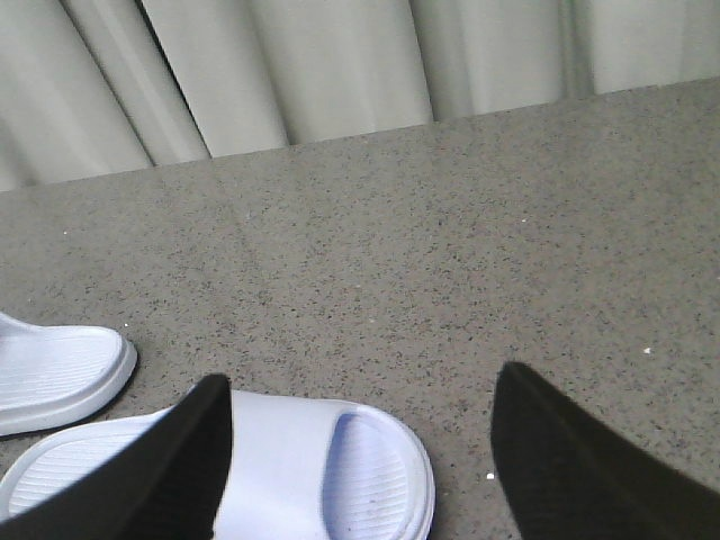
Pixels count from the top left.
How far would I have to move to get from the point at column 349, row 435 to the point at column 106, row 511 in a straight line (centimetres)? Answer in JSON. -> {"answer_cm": 23.3}
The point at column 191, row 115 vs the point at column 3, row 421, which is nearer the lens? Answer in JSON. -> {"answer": "point at column 3, row 421"}
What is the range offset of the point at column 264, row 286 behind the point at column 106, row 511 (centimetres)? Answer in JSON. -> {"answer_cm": 37.2}
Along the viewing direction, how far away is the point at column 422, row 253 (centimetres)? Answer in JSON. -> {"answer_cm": 43.0}
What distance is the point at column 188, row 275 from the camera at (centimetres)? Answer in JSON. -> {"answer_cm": 47.6}
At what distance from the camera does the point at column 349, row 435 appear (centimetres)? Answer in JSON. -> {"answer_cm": 29.2}
